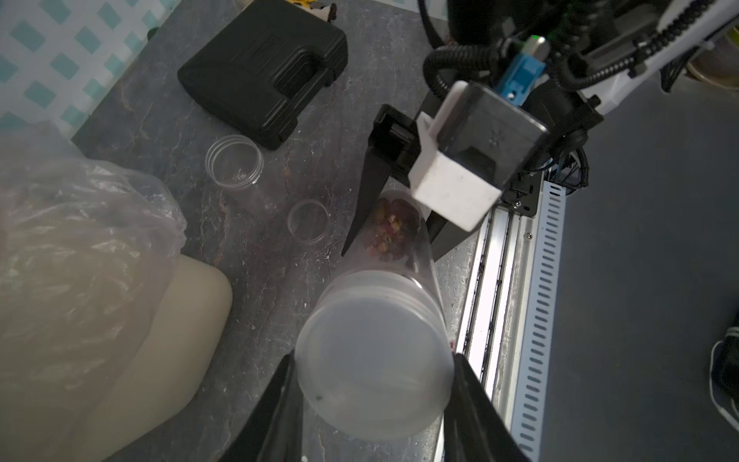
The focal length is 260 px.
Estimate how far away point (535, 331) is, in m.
0.370
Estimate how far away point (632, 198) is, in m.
0.437
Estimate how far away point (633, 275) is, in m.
0.398
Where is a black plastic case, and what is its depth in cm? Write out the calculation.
Pixel: (258, 72)
Endpoints: (223, 29), (310, 99)
Span in the image = √((310 - 223)² + (99 - 29)²) = 112 px
True span ≈ 18.6 cm
Depth = focal length × true span / span in the image = 260 × 18.6 / 112 = 43.2 cm
